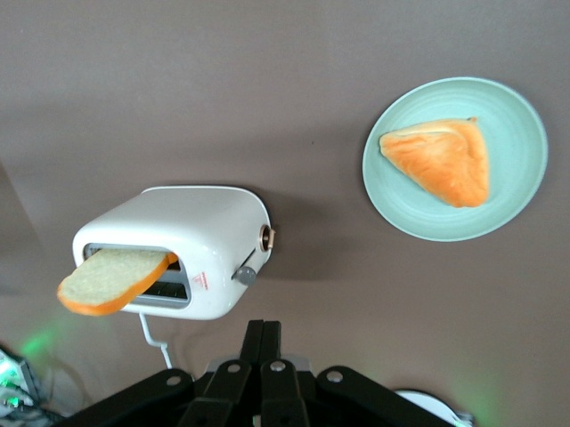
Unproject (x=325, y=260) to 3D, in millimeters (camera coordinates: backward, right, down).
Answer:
(-528, 56, 70)

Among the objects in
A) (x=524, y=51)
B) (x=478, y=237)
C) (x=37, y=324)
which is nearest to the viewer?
(x=524, y=51)

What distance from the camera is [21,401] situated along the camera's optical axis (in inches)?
35.95

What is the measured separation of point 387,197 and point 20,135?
2.083ft

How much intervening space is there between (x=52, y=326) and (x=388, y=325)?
0.769 m

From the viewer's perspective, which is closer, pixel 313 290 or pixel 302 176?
pixel 302 176

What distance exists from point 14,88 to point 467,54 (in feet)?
2.231

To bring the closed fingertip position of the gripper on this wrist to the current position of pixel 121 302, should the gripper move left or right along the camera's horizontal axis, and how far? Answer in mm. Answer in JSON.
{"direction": "left", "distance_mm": 169}

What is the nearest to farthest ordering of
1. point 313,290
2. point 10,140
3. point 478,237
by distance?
1. point 478,237
2. point 313,290
3. point 10,140

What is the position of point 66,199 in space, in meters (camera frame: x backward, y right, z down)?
(-0.629, -0.411, -0.027)

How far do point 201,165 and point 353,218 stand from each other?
0.240m

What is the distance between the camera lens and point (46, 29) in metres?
0.507

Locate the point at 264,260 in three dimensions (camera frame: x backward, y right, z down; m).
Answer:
(-0.508, -0.037, 0.068)

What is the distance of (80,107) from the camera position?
54.2cm

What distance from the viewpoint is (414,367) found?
561 mm

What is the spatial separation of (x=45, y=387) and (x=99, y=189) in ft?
2.288

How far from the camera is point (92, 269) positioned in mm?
408

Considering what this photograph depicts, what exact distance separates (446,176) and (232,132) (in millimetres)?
287

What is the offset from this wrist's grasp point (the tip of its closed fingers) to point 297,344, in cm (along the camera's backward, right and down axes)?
(-45.7, 2.4, 18.0)

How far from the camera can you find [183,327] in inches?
26.58

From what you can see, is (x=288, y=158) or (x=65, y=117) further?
(x=65, y=117)

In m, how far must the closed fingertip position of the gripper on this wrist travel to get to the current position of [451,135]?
0.330

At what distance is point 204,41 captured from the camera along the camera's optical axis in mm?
450

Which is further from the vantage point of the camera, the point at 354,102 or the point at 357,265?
the point at 357,265

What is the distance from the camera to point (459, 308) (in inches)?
19.58

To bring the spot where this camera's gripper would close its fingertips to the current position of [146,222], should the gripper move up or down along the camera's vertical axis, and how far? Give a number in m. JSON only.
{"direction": "up", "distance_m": 0.043}

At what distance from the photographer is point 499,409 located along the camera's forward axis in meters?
0.548
